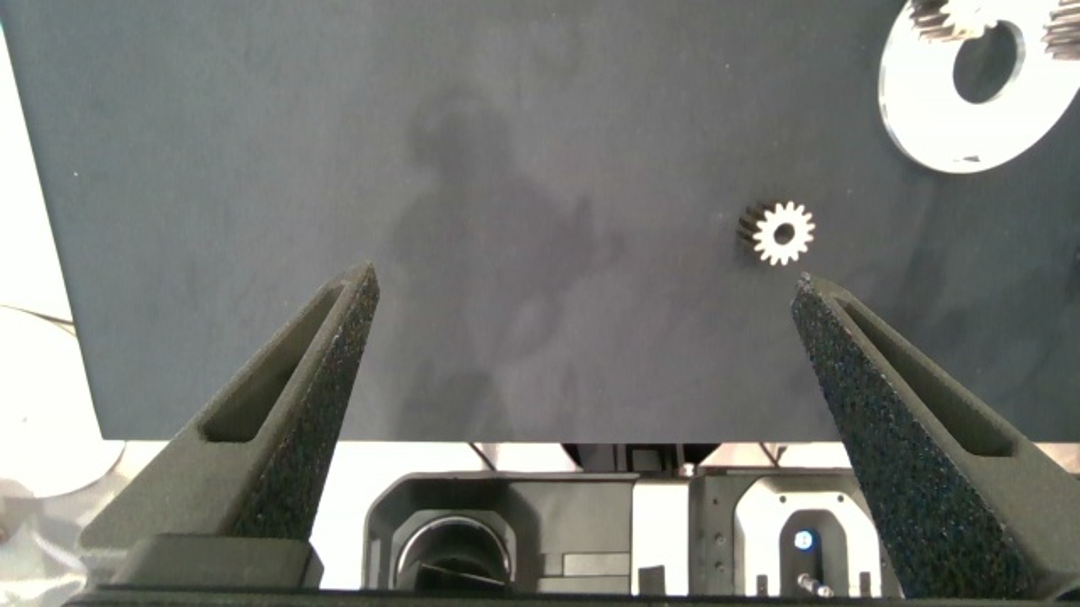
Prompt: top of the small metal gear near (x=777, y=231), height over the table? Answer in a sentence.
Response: Its top is 23 mm up.

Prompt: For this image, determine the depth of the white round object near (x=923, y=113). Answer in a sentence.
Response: It's roughly 357 mm from the lens.

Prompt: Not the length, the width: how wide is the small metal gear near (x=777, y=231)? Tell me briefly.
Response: 44 mm, roughly.

